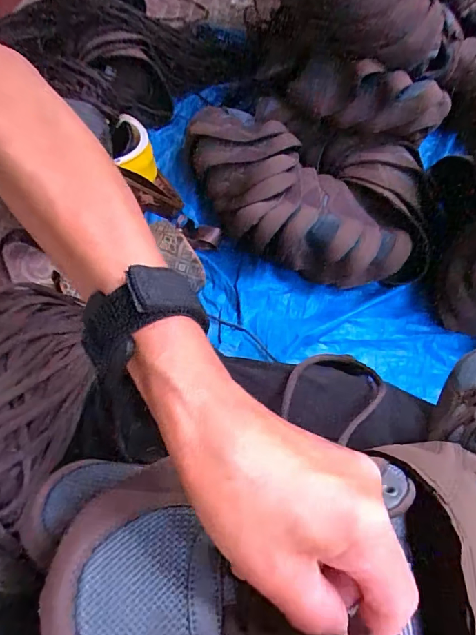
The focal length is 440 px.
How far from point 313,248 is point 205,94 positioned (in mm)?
568

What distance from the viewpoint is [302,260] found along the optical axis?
0.77m

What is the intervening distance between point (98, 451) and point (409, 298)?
2.022ft

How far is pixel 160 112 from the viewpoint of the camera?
39.97 inches

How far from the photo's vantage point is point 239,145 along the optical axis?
2.613 feet

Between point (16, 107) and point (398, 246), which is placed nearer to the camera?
point (16, 107)

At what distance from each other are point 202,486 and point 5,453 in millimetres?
169

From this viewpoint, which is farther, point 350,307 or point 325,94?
point 325,94

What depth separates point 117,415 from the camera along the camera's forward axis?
31.1 centimetres

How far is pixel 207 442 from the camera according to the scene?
0.530ft

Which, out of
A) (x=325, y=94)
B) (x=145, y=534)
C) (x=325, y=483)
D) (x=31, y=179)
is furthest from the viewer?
(x=325, y=94)

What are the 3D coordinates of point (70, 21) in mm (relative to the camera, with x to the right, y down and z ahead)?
(-365, -644, 936)

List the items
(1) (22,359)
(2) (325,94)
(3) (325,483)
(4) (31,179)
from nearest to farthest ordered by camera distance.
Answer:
(3) (325,483) < (4) (31,179) < (1) (22,359) < (2) (325,94)

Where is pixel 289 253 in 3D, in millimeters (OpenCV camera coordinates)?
(92, -114, 769)

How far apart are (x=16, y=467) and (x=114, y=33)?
36.69 inches

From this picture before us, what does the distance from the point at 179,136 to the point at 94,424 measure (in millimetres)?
812

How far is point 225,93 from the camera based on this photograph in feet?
3.32

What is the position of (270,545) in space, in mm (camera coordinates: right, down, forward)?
(11, 78, 154)

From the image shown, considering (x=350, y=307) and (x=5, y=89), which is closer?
(x=5, y=89)

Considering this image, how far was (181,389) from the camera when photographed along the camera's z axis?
16.9cm

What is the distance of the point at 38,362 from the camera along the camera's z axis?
315mm

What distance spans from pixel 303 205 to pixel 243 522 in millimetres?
653

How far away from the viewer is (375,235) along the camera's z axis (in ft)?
2.44
